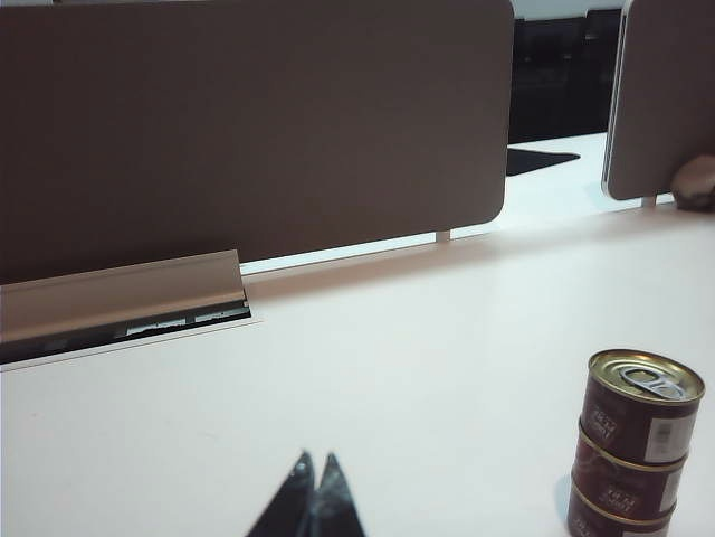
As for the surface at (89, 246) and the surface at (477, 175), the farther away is the surface at (477, 175).
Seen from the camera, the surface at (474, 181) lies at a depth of 76.1 cm.
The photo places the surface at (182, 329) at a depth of 58.2 cm.
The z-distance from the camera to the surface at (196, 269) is 63.9 cm.
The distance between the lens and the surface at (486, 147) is 74.7 cm.
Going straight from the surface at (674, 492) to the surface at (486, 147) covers 56.6 cm.
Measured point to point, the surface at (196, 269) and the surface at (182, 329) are 9.0 cm apart.
